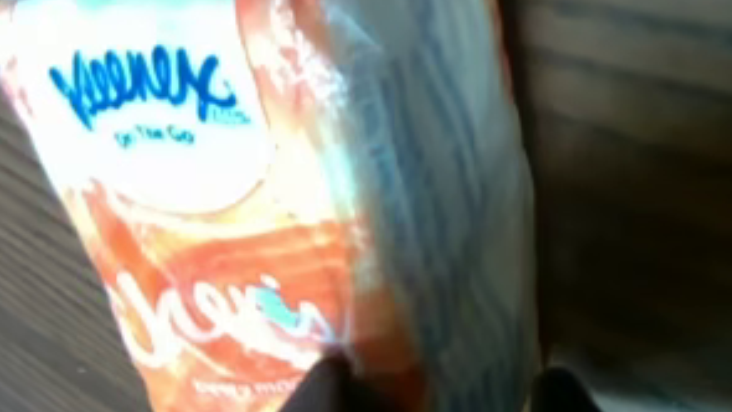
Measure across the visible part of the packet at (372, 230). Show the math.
Physical size ≈ 5.3 cm
Opposite edges: (102, 280), (529, 201)
Size in the image = √((529 − 102)² + (280 − 201)²) = 434 px
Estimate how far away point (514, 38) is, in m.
0.086
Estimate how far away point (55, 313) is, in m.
0.165
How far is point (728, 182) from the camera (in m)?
0.080
